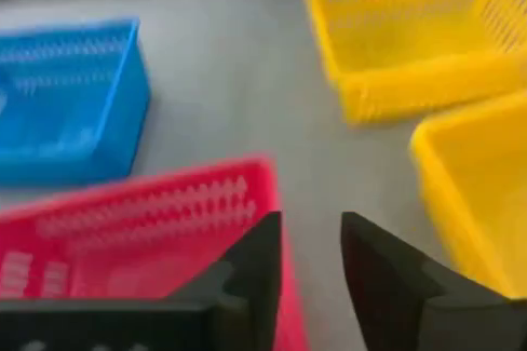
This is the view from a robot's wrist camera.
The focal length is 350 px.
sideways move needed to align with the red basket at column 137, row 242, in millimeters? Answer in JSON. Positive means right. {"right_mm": -102}
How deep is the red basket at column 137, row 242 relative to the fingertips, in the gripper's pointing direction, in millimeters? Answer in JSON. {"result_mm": 96}
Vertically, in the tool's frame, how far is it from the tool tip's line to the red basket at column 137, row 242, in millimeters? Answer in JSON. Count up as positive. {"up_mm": -67}
